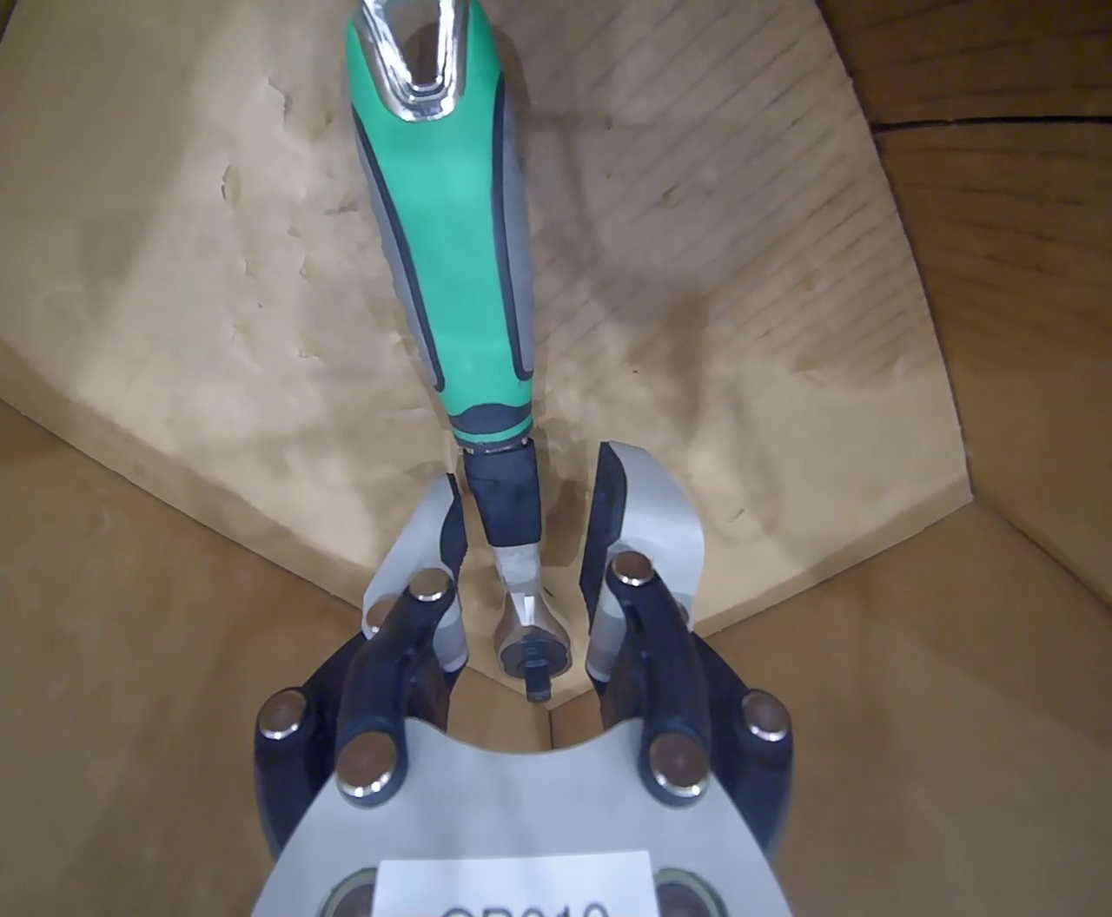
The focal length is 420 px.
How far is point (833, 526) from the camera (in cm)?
16.5
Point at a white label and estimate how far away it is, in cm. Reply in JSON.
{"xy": [592, 883], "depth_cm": 5.4}
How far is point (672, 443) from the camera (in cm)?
14.0
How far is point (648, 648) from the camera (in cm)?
7.3
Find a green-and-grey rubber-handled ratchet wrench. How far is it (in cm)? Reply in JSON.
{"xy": [438, 151], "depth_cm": 7.1}
